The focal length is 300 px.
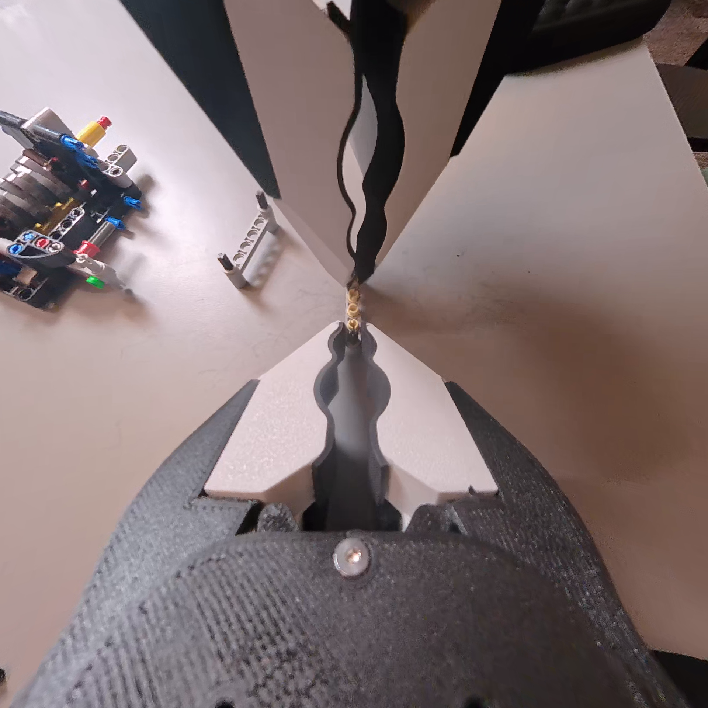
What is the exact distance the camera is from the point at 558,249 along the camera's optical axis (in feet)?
0.564

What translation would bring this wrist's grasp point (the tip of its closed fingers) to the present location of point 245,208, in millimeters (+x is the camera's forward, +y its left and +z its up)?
(27, 66, 74)

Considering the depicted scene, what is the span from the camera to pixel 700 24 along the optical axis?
1.371 m

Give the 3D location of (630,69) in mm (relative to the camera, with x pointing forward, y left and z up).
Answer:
(216, -201, 207)

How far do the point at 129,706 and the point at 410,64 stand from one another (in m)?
0.126

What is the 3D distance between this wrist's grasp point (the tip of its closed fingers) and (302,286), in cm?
3.9

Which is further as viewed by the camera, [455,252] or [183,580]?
[455,252]

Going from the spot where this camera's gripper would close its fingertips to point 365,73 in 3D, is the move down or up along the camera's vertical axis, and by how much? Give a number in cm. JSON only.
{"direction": "up", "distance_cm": 6.6}

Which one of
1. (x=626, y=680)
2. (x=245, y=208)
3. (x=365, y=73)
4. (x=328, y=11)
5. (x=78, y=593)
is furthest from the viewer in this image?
(x=245, y=208)

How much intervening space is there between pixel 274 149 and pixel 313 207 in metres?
0.020

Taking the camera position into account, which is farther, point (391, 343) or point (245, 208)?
point (245, 208)

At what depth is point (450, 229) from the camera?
0.577 feet

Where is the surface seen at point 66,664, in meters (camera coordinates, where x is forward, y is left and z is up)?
(0.042, 0.041, -0.044)

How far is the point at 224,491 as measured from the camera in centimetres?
6.4

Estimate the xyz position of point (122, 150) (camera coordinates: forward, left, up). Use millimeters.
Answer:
(175, 136, 120)

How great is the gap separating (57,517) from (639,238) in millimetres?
332

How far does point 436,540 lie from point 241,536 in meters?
0.035

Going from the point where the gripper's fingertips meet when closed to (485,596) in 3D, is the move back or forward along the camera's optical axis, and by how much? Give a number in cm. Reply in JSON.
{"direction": "back", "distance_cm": 10.7}

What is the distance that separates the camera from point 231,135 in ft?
0.231

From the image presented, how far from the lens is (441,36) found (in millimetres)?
70

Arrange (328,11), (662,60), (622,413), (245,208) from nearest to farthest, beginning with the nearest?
(328,11), (622,413), (245,208), (662,60)

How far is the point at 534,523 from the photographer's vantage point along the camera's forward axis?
0.059m

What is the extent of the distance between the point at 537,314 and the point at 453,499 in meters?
0.135

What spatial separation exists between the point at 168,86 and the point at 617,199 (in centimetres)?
30.8

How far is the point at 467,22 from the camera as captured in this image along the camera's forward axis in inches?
2.74

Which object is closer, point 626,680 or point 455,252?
point 626,680

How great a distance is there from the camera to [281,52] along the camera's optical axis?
0.201 feet
